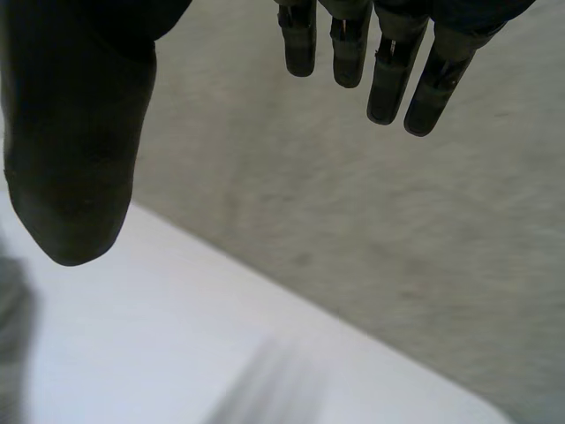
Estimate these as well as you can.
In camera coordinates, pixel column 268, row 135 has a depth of 67 centimetres.
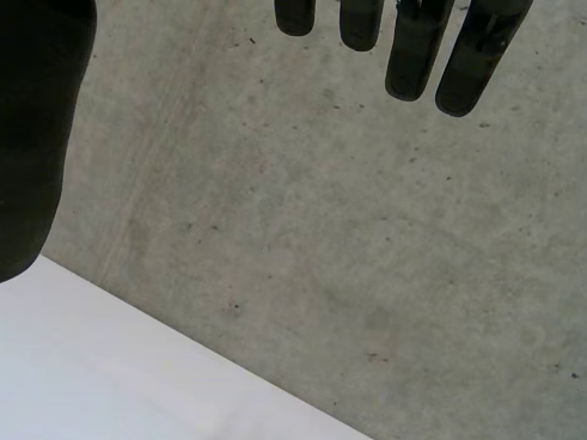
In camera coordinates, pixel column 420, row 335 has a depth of 64 centimetres.
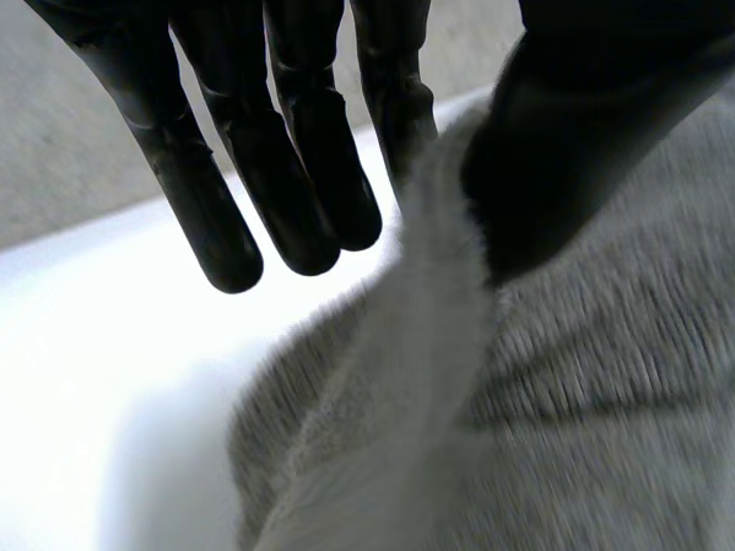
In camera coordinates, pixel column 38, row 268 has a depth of 48 centimetres.
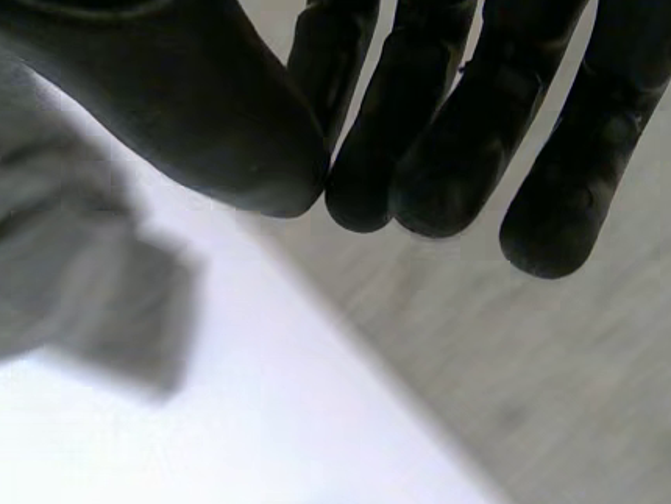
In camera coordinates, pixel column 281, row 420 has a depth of 52 centimetres.
